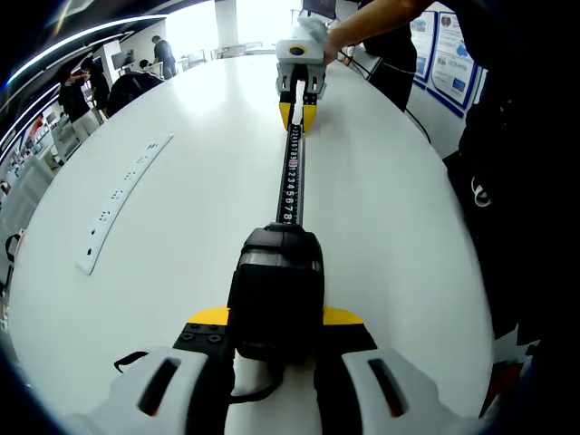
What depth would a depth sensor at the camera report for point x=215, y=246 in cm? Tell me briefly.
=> The z-distance from the camera to point x=215, y=246 is 17.8cm.
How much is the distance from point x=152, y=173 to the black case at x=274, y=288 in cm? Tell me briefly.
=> Taking depth into account, point x=152, y=173 and the black case at x=274, y=288 are 28.0cm apart.
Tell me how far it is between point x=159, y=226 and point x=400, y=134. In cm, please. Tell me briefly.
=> The real-world distance between point x=159, y=226 and point x=400, y=134 is approximately 46.9cm.
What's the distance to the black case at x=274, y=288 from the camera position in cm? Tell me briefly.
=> Seen from the camera, the black case at x=274, y=288 lies at a depth of 7.6cm.
